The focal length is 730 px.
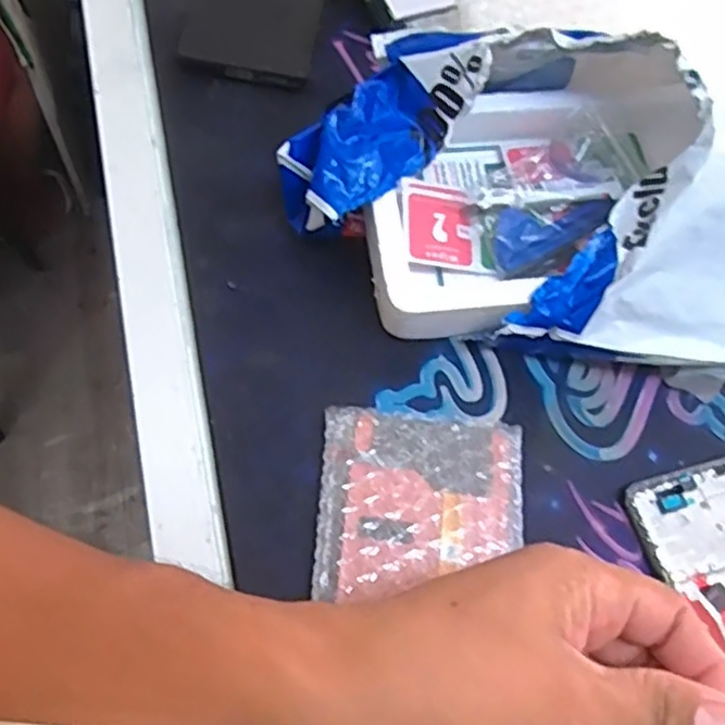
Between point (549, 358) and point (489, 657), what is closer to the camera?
point (489, 657)

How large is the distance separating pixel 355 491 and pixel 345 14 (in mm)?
299

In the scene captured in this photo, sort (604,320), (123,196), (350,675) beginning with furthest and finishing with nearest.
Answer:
(123,196)
(604,320)
(350,675)

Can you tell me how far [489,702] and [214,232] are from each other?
0.904 ft

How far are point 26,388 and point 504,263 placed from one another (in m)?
1.212

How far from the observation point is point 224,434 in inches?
13.51

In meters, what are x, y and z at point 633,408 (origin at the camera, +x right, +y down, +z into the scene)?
(0.135, 0.023, 0.370)

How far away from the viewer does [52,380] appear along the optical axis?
1.352 m

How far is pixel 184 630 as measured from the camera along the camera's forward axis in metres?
0.221

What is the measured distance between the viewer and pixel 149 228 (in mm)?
384

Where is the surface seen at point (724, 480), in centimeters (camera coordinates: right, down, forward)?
(17.3, 5.7, 35.4)

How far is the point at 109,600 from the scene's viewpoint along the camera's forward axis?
0.743 ft

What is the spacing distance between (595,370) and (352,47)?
9.77 inches

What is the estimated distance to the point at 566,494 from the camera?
13.71 inches

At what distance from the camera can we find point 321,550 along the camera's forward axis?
0.315 metres

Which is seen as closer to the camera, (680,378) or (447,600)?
(447,600)

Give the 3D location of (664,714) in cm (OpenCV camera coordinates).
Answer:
(9.1, 10.6, 22.0)

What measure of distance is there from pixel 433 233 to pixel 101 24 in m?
0.241

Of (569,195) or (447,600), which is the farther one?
(569,195)

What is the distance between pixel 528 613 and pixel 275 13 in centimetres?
38.4

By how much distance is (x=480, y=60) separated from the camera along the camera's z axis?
343 mm

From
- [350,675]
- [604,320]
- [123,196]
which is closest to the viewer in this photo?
[350,675]

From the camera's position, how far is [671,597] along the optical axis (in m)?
0.251
